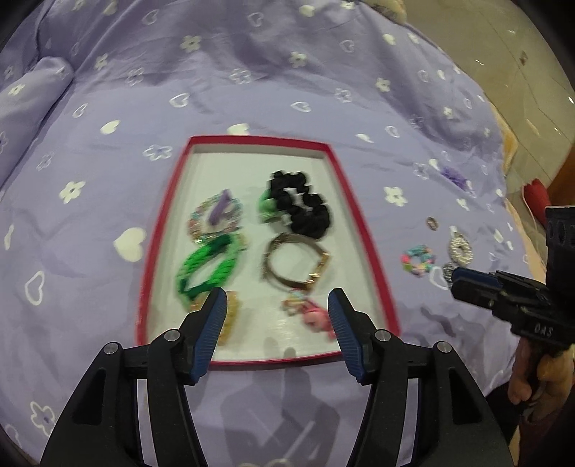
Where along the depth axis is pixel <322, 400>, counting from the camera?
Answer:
5.0 inches
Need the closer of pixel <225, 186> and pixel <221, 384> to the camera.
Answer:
pixel <221, 384>
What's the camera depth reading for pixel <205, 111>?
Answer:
13.4 inches
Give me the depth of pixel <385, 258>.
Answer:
9.5 inches
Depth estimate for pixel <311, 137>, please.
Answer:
14.2 inches
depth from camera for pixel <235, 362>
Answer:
5.3 inches
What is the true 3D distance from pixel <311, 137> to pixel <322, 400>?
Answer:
14.8 inches
